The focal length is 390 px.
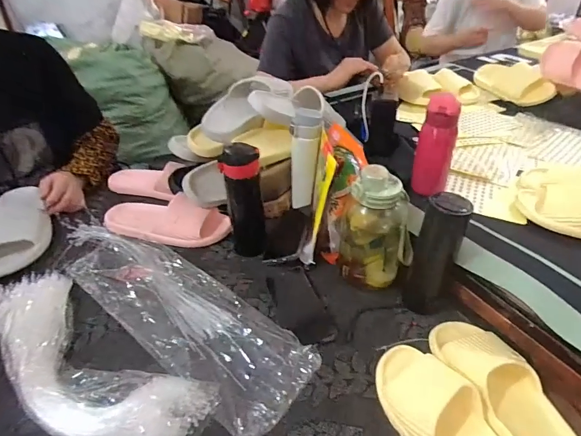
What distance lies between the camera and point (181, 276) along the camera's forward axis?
0.708 meters

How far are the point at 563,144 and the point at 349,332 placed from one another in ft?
2.290

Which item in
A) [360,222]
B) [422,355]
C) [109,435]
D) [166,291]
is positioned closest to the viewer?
[109,435]

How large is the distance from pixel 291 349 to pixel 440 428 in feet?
0.737

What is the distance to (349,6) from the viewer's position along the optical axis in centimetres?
110.6

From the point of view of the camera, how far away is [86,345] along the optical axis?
614 millimetres

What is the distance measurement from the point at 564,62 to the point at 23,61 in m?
1.309

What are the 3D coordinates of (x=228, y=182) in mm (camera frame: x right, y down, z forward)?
(-104, -61, 675)

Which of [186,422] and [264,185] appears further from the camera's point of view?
[264,185]

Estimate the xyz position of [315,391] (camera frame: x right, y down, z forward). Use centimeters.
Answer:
(3.5, 23.7, 52.9)

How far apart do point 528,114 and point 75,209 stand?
1127 mm

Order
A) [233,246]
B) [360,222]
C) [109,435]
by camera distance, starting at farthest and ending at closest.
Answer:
[233,246] → [360,222] → [109,435]

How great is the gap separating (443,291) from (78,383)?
1.775ft

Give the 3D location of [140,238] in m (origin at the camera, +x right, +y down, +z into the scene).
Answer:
(-0.279, 0.039, 0.760)

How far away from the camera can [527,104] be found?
0.996 metres

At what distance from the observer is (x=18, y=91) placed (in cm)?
95.9

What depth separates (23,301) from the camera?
2.048 feet

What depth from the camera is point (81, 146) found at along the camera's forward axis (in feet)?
3.223

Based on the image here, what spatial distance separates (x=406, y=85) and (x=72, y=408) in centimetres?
102.6

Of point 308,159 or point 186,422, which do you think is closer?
point 186,422

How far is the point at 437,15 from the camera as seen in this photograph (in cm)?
171.8

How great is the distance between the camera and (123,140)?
184.2cm

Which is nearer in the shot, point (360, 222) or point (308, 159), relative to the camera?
point (360, 222)
